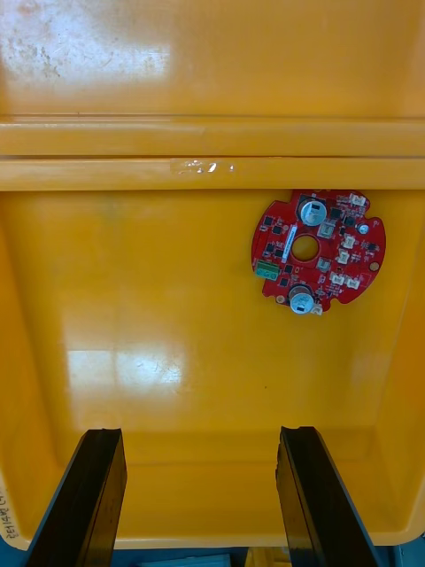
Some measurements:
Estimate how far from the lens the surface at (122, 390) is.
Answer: 30.3 cm or so.
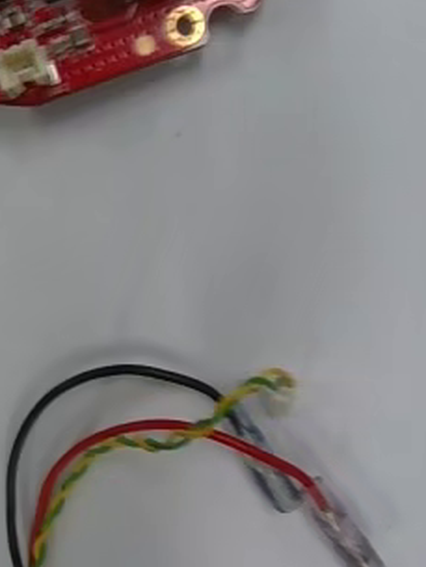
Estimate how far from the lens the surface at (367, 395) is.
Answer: 13.4 cm or so.
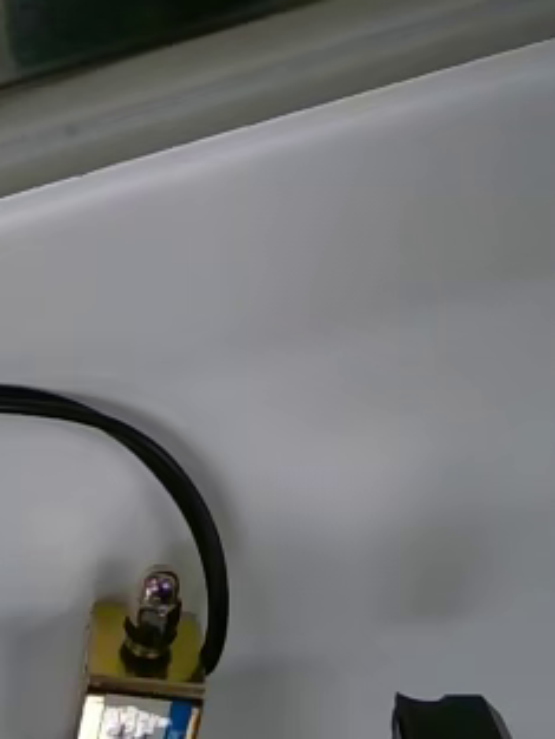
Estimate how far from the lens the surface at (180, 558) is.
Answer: 11.5 cm or so.
